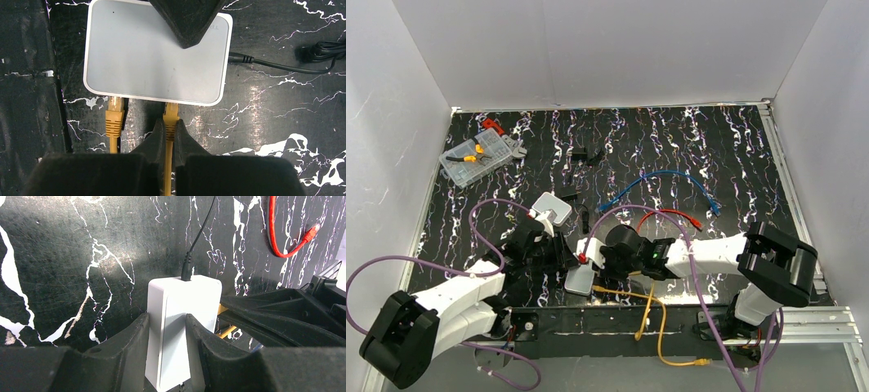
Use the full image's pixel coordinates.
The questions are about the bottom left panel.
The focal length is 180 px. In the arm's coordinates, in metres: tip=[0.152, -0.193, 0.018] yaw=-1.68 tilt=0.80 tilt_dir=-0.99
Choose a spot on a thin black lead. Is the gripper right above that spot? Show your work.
Thin black lead: pixel (187, 269)
Where the gripper would land: (167, 316)
Offset right in the image ~ 0.023 m
Offset up in the image ~ 0.037 m
Image right, in the arm's axes = (cos(yaw), sin(yaw)) = (cos(-1.68), sin(-1.68)) = (-0.109, -0.994)
Image up, in the arm's axes = (-sin(yaw), cos(yaw)) = (0.994, -0.109)
Move = offset right * image right + offset up * image up = 0.023 * (-0.109, -0.994) + 0.037 * (0.994, -0.109) = (0.034, -0.027) m
Target = tip + move = (0.152, -0.193) + (0.034, -0.027) = (0.186, -0.220) m
Distance to move = sqrt(0.034**2 + (-0.027)**2) = 0.043 m
Lined up (within 0.02 m)? 0.043 >= 0.02, so no
